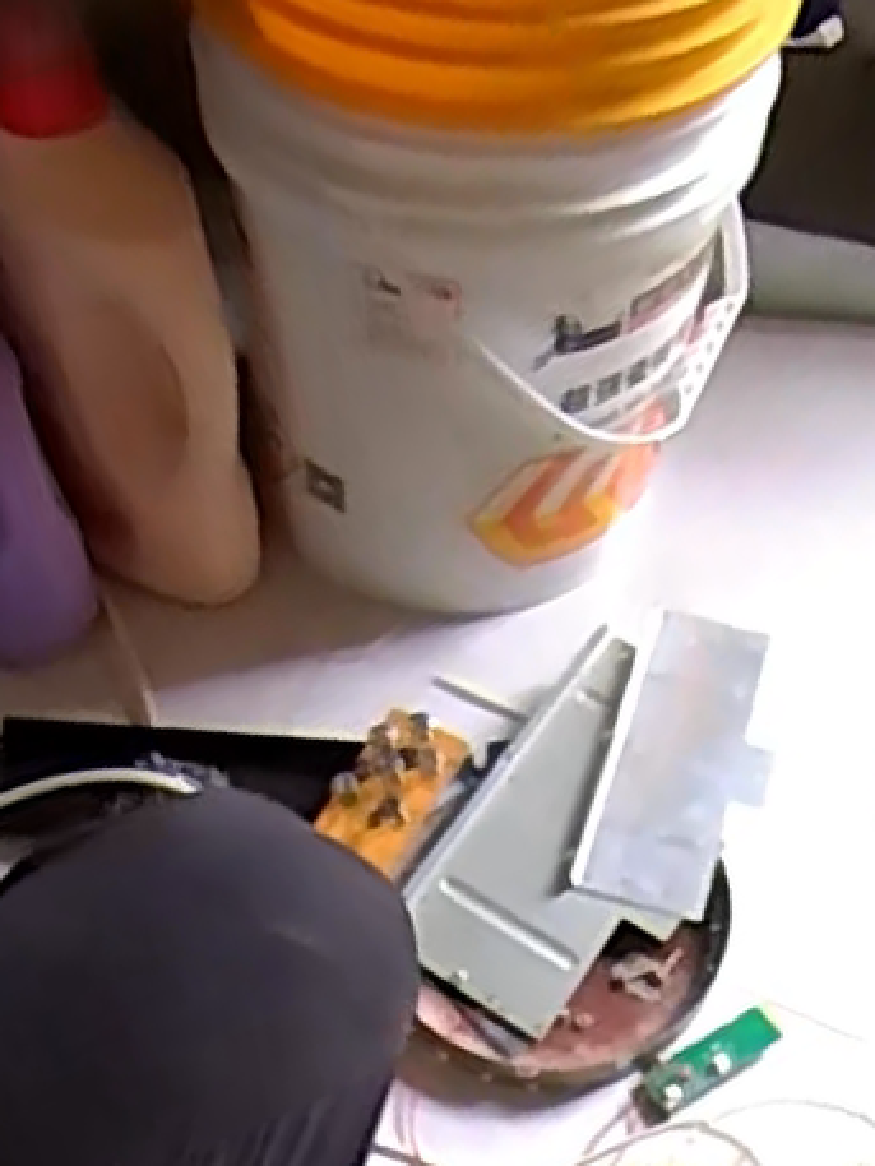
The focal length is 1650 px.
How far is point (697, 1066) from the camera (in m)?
0.863
